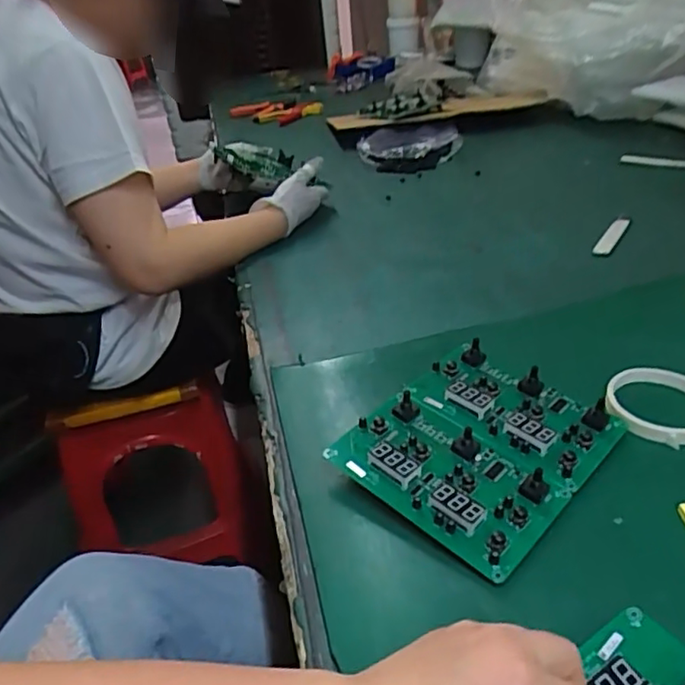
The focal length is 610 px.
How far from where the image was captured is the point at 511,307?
81.3 centimetres

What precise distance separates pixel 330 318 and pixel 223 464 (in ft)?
1.725

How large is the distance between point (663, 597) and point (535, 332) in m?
0.331

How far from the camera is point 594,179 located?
1125 millimetres

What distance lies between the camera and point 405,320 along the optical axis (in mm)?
745

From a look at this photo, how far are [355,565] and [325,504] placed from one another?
6.5cm

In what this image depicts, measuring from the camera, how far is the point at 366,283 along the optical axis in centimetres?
80.5

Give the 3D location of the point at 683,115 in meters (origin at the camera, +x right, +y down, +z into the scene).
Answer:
(0.748, -0.498, 1.336)

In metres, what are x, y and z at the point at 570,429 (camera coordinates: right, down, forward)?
(0.189, 0.072, 0.507)

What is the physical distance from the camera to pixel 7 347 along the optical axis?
109.4 centimetres

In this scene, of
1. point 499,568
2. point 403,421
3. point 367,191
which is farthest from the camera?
point 367,191

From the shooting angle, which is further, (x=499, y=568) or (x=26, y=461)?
(x=26, y=461)

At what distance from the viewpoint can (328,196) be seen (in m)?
1.056

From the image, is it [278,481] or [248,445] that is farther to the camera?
[248,445]

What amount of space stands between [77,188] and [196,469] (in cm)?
75.0

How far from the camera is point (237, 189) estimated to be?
1.176 metres

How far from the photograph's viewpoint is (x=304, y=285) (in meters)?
0.823

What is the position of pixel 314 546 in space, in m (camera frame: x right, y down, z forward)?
(-0.020, 0.149, 0.447)

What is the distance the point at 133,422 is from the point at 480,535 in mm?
758

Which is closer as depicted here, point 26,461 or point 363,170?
point 363,170

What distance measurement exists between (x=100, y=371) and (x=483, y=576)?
70.4 cm

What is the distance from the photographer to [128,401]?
1.002 metres

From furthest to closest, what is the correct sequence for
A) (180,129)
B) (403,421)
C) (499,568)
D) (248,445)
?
(180,129)
(248,445)
(403,421)
(499,568)
